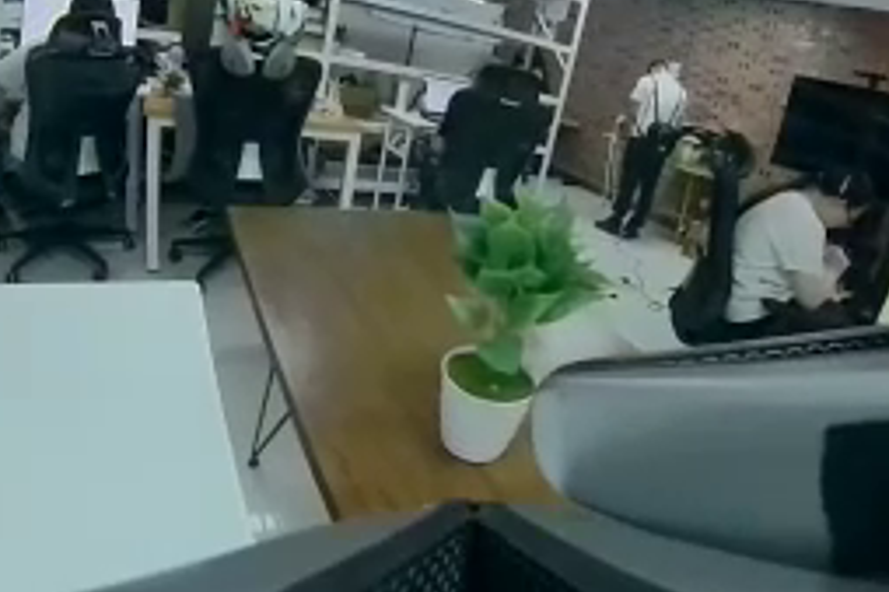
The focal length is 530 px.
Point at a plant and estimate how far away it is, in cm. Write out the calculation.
Pixel: (523, 260)
Edges: (470, 292), (603, 292)
Size in the image = 603 − 470 = 133 px
Physical size ≈ 12.9 cm
Depth = focal length × physical size ÷ size in the image = 530 × 12.9 ÷ 133 = 51.4 cm
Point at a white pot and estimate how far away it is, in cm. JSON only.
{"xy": [474, 429], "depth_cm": 53.8}
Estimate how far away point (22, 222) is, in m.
2.019
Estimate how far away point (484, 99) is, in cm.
229.5
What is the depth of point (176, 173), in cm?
203.5
